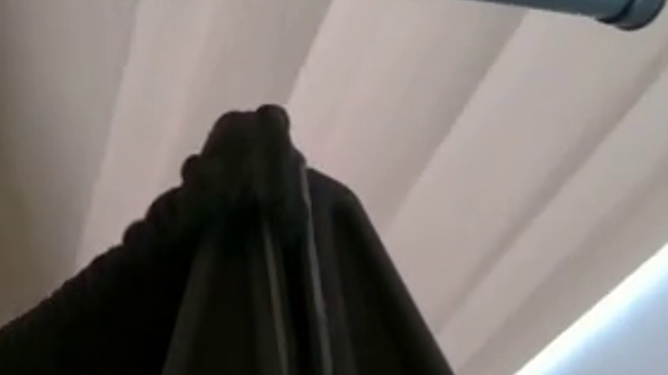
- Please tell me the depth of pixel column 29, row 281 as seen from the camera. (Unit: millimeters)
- 775 mm
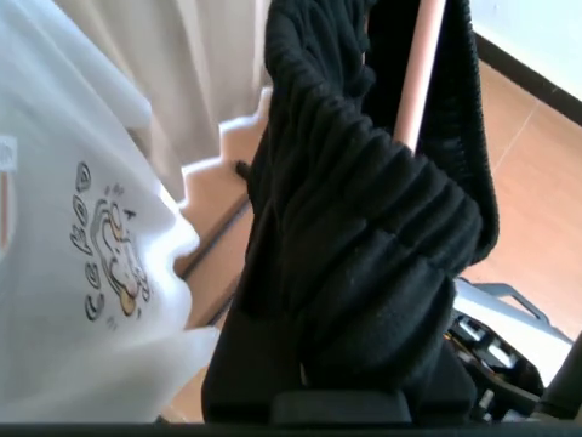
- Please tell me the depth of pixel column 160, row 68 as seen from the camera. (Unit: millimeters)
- 787 mm
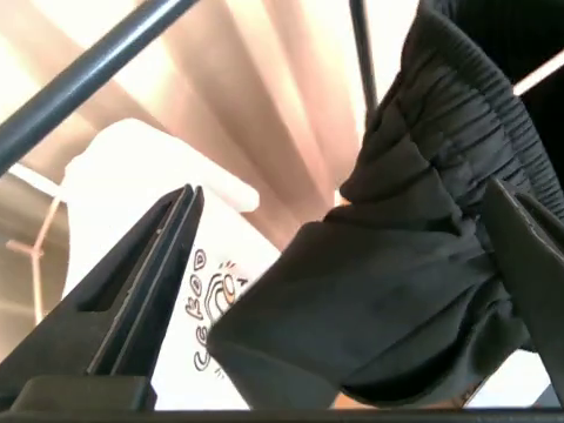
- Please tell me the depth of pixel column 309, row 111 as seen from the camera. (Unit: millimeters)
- 908 mm
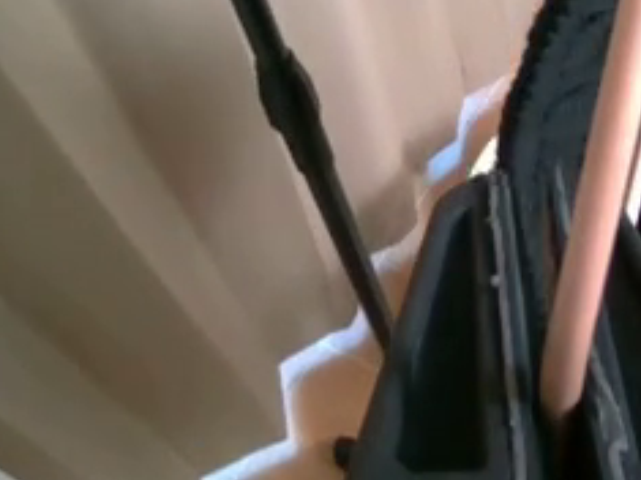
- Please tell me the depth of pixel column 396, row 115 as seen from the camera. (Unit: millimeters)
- 1226 mm
